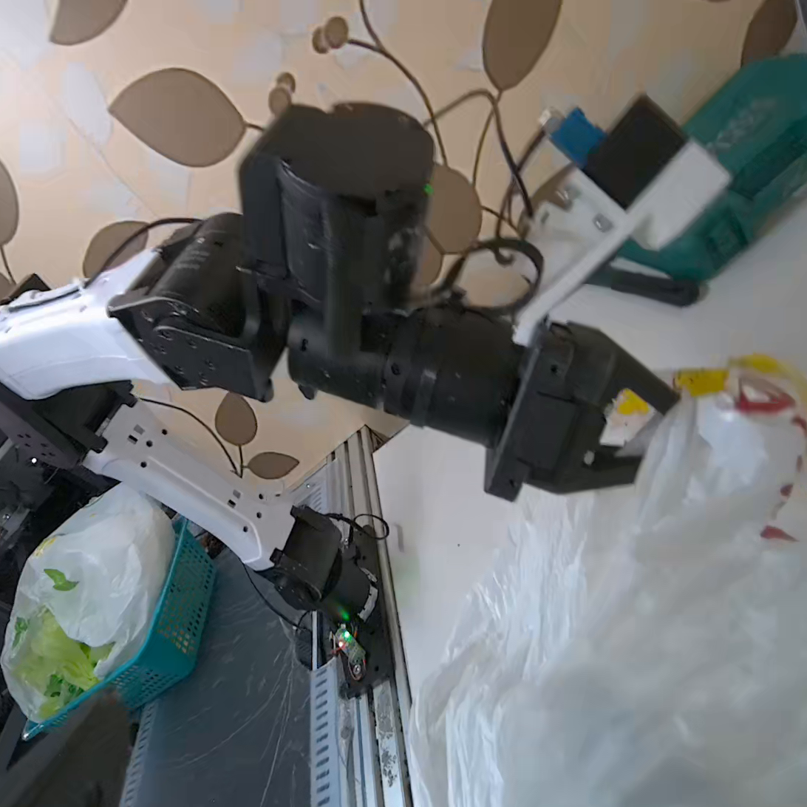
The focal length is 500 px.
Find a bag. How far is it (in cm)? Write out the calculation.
Location: (93, 574)
Edge pixels: (2, 669), (172, 528)
Size in pixels = sqrt((172 - 2)**2 + (669 - 528)**2) = 221 px
Real size ~ 33.1 cm
Distance from the camera = focal length * real size / size in pixels = 500 * 33.1 / 221 = 74.9 cm
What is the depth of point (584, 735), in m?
0.304
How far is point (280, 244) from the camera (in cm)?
20.1
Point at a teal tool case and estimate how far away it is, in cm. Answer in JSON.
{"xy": [802, 109], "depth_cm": 48.5}
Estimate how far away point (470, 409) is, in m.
0.232
